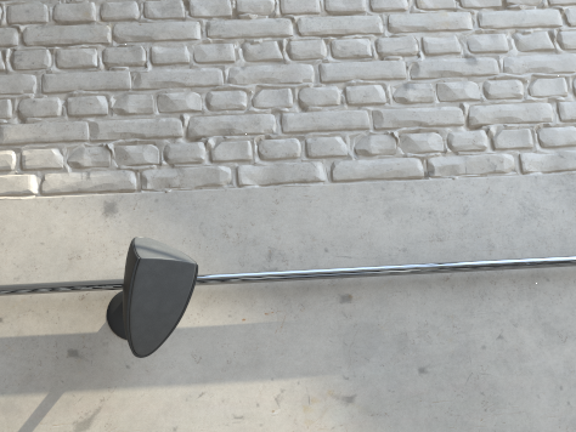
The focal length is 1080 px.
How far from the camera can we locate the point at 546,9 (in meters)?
3.34

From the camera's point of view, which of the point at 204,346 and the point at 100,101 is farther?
the point at 100,101

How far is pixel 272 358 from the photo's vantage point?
287 cm

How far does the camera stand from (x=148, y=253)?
2.59m

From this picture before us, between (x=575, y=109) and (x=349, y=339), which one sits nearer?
(x=349, y=339)

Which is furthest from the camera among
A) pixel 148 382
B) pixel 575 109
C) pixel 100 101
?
pixel 575 109

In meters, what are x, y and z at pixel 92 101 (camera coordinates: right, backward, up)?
(-0.56, -3.04, 0.33)

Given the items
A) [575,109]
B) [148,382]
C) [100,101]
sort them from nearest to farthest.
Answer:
[148,382], [100,101], [575,109]

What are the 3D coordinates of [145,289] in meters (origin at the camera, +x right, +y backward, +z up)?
(-0.35, -2.58, -0.18)

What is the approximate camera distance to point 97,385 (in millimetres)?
2778

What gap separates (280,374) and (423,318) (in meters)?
0.43

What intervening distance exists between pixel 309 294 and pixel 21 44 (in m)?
1.10

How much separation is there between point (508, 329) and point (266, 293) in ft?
2.18

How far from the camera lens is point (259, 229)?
2.98 meters

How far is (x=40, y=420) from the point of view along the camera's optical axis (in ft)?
8.95

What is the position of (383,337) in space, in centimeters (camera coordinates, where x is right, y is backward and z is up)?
(25, -293, -33)

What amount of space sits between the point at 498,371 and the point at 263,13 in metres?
1.23

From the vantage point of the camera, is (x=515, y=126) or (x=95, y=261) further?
(x=515, y=126)

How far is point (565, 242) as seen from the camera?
122 inches

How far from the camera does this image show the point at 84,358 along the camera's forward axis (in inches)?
110

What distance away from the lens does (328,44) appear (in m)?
3.21

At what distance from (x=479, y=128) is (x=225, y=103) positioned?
74cm

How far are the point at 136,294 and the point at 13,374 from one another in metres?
0.46
